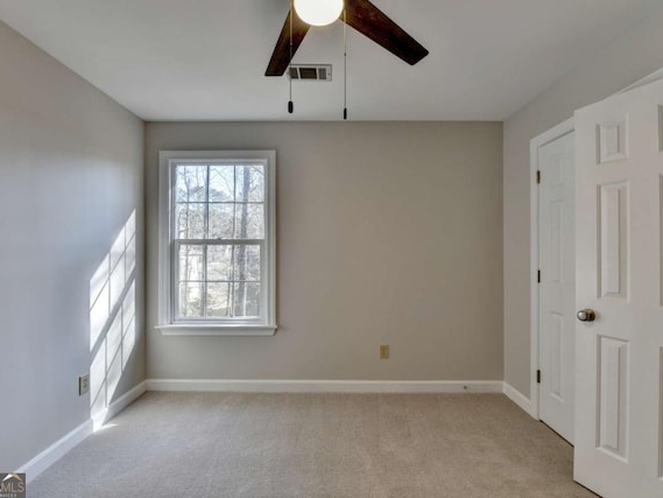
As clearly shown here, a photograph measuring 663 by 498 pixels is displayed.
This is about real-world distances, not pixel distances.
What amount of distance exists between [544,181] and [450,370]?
1788 mm

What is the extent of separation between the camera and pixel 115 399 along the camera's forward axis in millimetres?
2840

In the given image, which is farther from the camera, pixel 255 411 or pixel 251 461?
pixel 255 411

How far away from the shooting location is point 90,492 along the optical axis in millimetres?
1924

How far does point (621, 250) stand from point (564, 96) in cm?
124

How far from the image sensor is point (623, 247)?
181cm

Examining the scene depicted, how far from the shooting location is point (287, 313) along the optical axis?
3.32 meters

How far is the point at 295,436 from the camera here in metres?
2.51

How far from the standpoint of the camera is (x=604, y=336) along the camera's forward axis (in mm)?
1895

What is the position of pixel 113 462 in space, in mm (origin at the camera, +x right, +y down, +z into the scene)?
(-1340, 1310, 2192)

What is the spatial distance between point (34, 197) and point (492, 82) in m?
3.02

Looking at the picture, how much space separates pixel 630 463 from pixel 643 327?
25.9 inches

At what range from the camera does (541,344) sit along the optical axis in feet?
9.14

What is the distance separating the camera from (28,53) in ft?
6.57

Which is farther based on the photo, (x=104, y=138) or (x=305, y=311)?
(x=305, y=311)

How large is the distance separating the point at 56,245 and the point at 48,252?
0.25 ft

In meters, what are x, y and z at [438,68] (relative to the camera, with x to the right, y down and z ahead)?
(0.70, -1.18, 2.37)

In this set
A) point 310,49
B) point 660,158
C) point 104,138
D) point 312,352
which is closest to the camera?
point 660,158

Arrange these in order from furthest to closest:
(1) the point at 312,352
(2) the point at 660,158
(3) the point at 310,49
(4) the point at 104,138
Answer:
(1) the point at 312,352 > (4) the point at 104,138 > (3) the point at 310,49 > (2) the point at 660,158

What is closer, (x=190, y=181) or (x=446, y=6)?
(x=446, y=6)

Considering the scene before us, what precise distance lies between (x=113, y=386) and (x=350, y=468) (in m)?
1.95

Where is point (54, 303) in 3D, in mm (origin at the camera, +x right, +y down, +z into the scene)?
(-1697, 335, 2174)

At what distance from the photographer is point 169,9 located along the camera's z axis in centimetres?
177
